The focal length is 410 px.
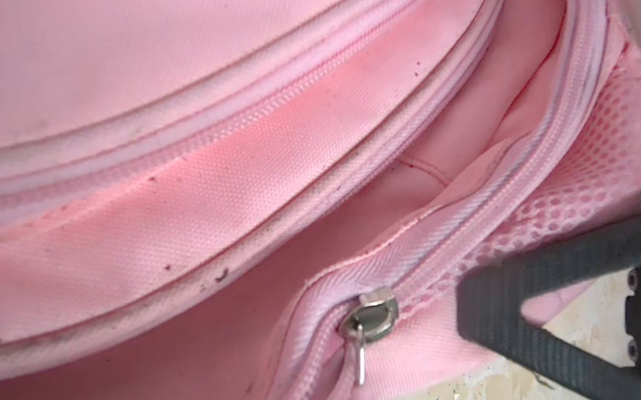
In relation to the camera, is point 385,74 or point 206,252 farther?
point 385,74

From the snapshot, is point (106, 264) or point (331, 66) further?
point (331, 66)

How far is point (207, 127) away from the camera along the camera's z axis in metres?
0.094

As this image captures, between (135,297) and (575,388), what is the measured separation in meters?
0.102

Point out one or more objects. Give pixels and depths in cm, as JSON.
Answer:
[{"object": "metal slider", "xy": [369, 314], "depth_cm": 9.0}]

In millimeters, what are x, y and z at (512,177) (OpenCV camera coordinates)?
(47, -5, 96)

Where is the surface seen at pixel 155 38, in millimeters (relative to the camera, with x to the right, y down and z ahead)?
(-33, -30, 87)

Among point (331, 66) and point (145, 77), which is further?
point (331, 66)

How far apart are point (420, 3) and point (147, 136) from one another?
84 millimetres

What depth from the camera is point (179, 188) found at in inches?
3.57

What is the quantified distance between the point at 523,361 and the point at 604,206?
4.0 cm

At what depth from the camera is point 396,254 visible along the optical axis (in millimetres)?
92

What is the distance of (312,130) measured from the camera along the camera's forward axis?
103mm

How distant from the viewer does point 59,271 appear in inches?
3.20

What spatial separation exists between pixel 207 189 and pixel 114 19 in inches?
1.37

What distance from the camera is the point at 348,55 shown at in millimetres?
110

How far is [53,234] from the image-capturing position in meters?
0.081

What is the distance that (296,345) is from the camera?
0.279 ft
